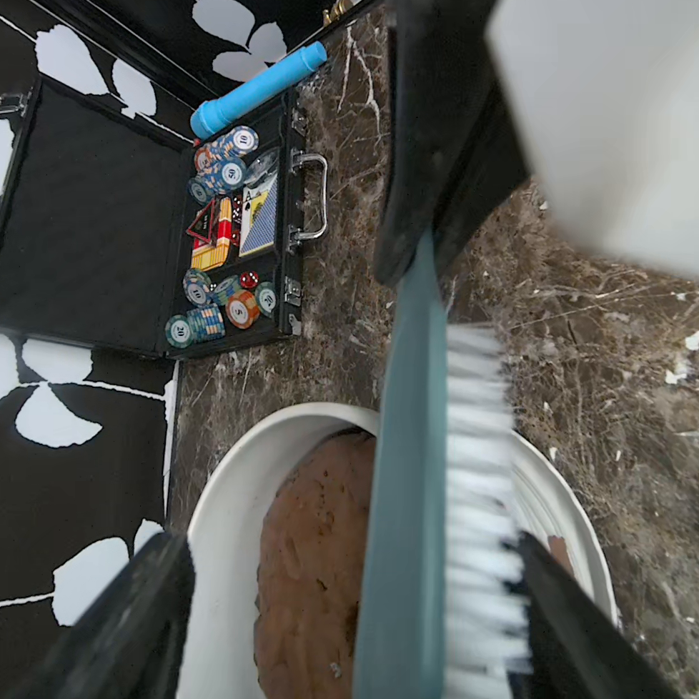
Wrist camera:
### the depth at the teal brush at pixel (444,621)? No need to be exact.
7 centimetres

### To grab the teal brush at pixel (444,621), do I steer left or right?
right

